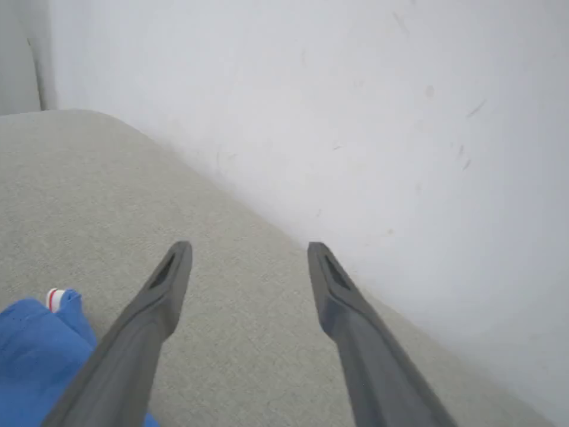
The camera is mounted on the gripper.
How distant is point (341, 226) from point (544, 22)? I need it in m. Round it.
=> 0.38 m.
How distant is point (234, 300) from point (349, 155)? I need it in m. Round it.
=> 0.34 m.
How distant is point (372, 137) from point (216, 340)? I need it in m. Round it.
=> 0.40 m.
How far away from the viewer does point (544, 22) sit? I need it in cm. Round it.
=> 37 cm.
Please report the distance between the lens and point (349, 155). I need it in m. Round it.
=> 0.53 m.
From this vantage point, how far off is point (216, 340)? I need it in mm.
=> 264 mm.
